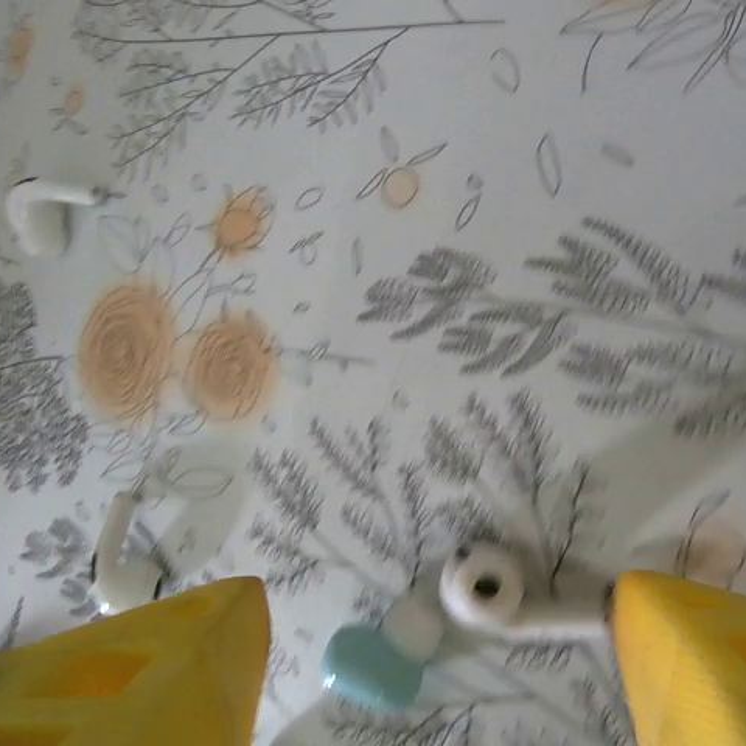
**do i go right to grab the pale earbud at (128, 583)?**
nope

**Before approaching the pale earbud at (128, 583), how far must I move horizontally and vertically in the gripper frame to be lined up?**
80 mm left, 44 mm down

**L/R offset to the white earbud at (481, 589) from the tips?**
8 mm right

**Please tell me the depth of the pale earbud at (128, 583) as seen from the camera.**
156 mm

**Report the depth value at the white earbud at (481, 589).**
116 mm

